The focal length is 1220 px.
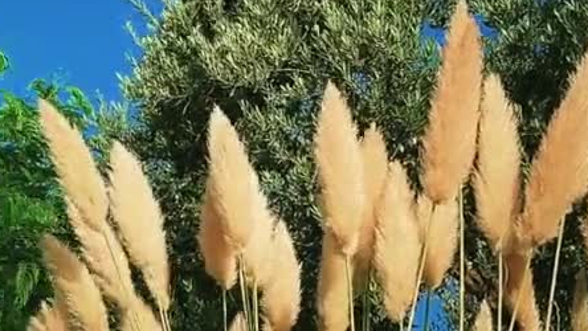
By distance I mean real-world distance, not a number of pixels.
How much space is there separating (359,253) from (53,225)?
6282 mm

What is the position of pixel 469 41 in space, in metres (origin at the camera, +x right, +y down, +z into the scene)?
(0.27, -0.19, 1.87)

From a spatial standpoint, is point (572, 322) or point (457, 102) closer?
point (457, 102)

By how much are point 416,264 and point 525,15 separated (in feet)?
19.5

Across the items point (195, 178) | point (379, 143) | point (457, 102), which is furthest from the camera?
point (195, 178)

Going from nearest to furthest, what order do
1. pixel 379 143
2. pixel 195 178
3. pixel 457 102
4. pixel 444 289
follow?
pixel 457 102
pixel 379 143
pixel 444 289
pixel 195 178

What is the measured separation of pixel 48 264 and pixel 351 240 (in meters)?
0.54

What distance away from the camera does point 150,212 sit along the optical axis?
6.58ft

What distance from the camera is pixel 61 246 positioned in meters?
2.13

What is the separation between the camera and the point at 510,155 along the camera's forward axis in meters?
1.99

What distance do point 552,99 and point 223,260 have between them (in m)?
5.63

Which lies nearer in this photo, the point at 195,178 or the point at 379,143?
the point at 379,143

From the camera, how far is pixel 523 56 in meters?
7.54

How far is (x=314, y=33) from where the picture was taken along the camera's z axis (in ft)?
25.8

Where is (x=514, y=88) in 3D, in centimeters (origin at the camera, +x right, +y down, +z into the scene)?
(135, -48, 755)

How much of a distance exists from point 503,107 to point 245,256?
0.50 metres

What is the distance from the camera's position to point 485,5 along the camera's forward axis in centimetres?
774

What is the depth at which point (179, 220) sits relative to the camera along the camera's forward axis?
7881 mm

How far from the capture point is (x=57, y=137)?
195 centimetres

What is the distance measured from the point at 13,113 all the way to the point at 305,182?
262 cm

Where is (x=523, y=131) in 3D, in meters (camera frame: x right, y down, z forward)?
(1.36, -0.20, 7.27)

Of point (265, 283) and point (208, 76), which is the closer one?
point (265, 283)

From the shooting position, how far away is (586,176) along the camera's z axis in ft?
6.28
